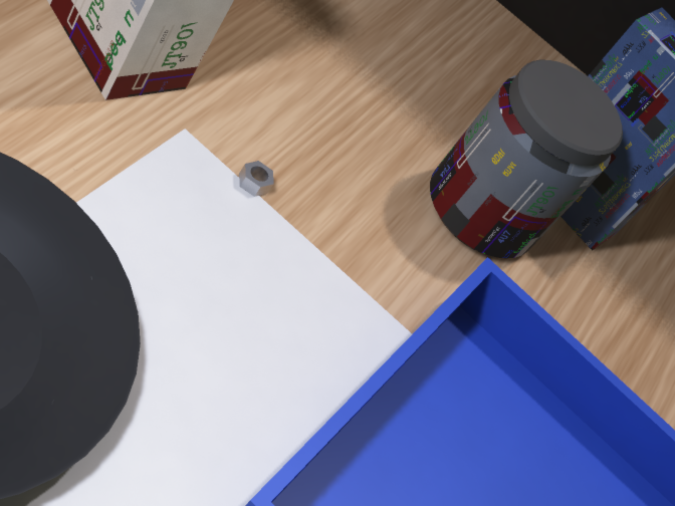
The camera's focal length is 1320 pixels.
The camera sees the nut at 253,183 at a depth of 82.7 centimetres.
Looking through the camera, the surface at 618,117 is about 85.9 centimetres away.
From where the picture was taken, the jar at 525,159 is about 83.1 centimetres away.
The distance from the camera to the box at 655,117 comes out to 88.5 centimetres.
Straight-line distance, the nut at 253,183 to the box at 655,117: 27.7 centimetres.
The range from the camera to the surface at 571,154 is 82.3 centimetres.
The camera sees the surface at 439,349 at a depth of 82.3 centimetres.
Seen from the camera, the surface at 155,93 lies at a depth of 85.0 centimetres.
